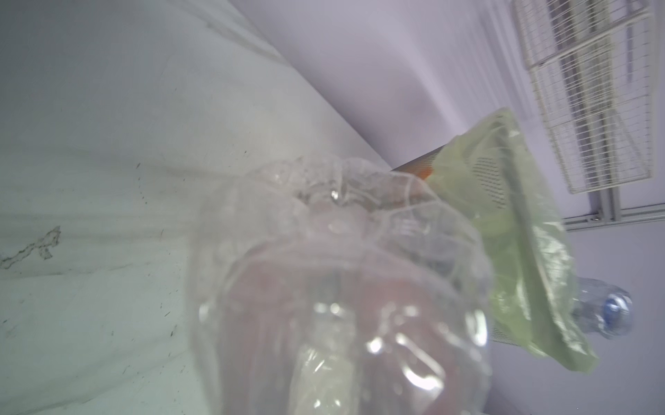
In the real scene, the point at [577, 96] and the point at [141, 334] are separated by 72 centimetres, point to point.
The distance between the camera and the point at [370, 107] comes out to 54 centimetres.
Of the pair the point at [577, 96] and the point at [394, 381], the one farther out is the point at [577, 96].
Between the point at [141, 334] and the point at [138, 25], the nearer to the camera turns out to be the point at [141, 334].
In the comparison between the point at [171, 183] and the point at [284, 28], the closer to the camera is the point at [171, 183].
